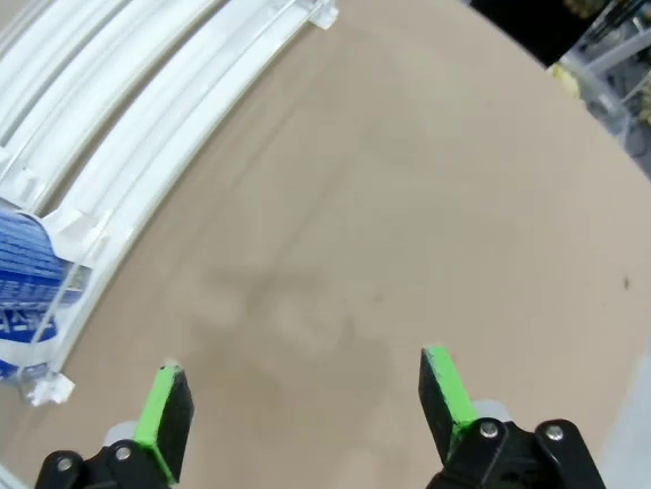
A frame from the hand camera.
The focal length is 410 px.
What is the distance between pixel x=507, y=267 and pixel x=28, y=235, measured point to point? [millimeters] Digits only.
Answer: 340
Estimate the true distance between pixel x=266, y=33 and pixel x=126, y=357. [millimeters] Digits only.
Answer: 270
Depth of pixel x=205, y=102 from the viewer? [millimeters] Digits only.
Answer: 287
